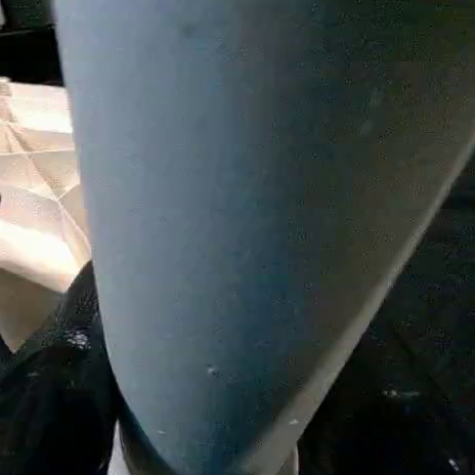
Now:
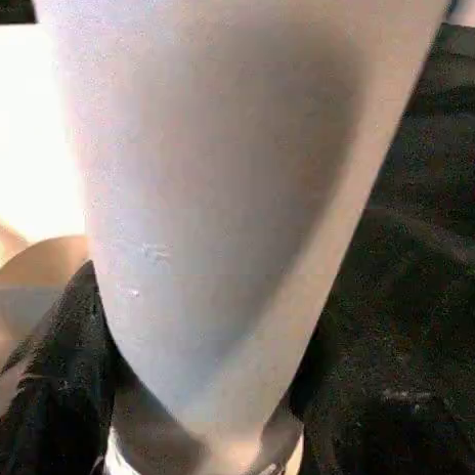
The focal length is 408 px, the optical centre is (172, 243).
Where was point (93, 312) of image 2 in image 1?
on the gripper
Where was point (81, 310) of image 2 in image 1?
on the gripper
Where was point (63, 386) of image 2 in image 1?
on the gripper
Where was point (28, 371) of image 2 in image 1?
on the gripper
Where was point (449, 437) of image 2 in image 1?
on the gripper
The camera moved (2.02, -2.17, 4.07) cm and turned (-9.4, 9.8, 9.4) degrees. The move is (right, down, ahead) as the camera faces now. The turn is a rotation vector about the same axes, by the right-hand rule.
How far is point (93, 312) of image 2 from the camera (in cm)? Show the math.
In image 1: it moves with the camera, so can't triangulate
Depth by eye ≈ 7.7 cm
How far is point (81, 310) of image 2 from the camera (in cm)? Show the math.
In image 1: it moves with the camera, so can't triangulate
Depth by eye ≈ 7.7 cm
